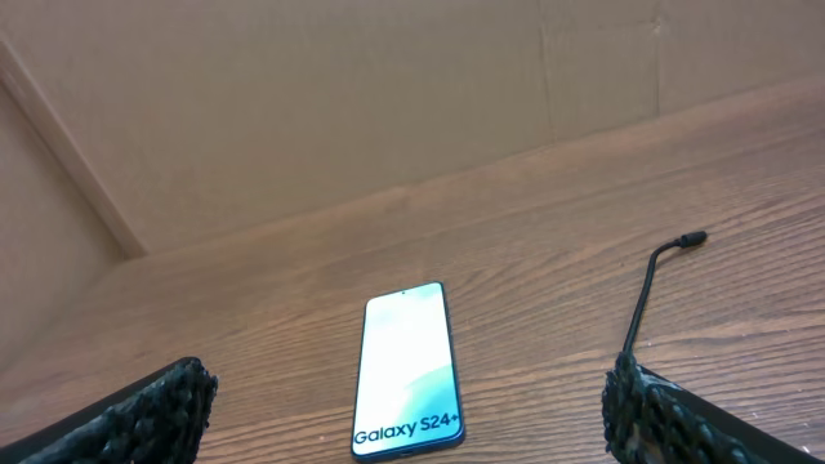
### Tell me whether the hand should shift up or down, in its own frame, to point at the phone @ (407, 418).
down

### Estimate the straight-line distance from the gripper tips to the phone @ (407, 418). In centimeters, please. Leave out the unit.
19.9

